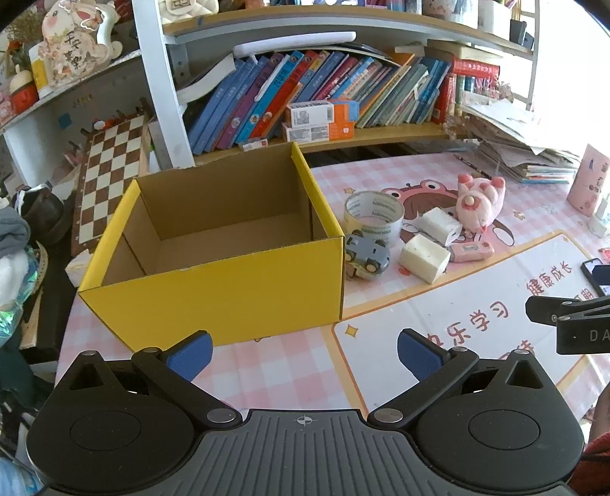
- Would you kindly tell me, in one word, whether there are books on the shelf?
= Yes
- Let me know the depth of the chessboard near x=109, y=179. (in centimeters)
= 39.6
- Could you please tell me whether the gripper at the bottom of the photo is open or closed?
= It is open
- Need the closer of the spot near x=471, y=252 and pixel x=337, y=396 to the camera.
= pixel x=337, y=396
- whats closer to the camera the spot near x=439, y=225 or the open yellow cardboard box near x=229, y=298
= open yellow cardboard box
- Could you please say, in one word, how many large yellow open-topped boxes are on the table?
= One
- Please determine how far apart the cream block near x=423, y=258 and the chessboard near x=109, y=179 are. (in centimeters)
= 50.9
